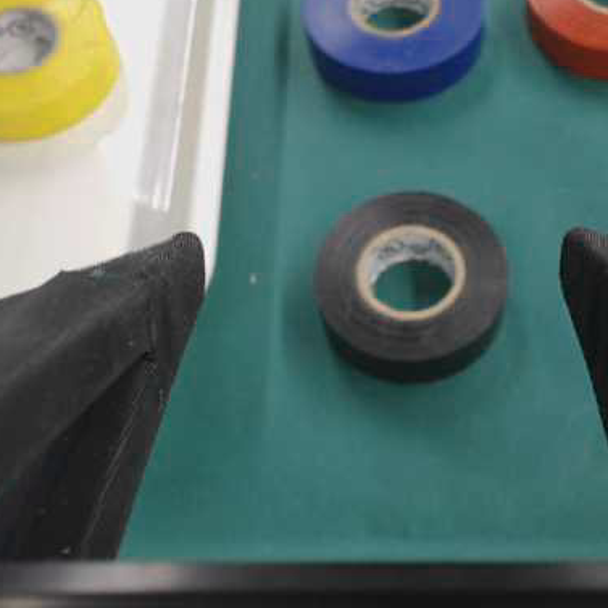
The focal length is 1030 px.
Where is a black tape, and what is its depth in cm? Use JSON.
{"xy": [421, 345], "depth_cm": 33.6}
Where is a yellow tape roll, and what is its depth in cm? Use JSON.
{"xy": [20, 58], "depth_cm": 41.6}
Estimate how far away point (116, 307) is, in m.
0.12
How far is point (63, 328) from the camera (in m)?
0.11
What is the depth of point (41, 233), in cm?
38.7
